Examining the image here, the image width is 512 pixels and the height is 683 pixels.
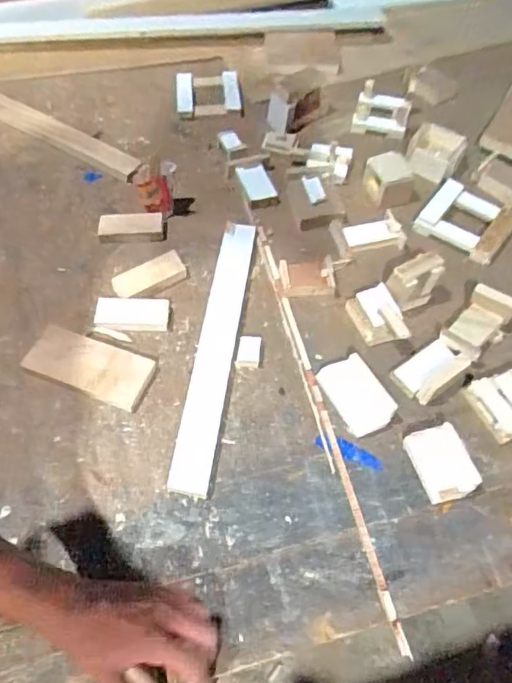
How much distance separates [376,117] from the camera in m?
0.94

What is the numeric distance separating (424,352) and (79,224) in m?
0.53

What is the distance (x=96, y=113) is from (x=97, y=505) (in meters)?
0.70

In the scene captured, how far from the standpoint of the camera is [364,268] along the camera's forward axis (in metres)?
0.80

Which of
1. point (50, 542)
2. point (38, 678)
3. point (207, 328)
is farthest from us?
point (207, 328)

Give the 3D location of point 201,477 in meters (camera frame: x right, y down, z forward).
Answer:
(-0.067, 0.167, 0.658)

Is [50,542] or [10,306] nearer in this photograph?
[50,542]

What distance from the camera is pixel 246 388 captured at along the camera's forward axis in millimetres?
682

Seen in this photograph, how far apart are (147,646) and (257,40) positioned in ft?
3.24

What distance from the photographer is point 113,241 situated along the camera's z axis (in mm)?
808

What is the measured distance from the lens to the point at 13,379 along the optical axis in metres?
0.67

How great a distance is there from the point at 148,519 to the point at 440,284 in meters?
0.51

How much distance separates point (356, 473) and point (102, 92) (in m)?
0.79

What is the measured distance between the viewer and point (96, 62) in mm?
1004

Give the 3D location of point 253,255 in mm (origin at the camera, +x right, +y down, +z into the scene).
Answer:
(-4, -123, 789)

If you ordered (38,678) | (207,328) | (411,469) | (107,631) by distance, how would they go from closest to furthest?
(107,631) → (38,678) → (411,469) → (207,328)

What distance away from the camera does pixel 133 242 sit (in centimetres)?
80.3

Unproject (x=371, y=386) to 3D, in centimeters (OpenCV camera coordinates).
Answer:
(13.7, 5.5, 65.8)

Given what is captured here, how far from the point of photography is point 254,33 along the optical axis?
3.304 feet

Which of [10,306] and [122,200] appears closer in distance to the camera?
[10,306]

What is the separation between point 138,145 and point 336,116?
1.095 feet

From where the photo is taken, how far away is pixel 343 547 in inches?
22.55
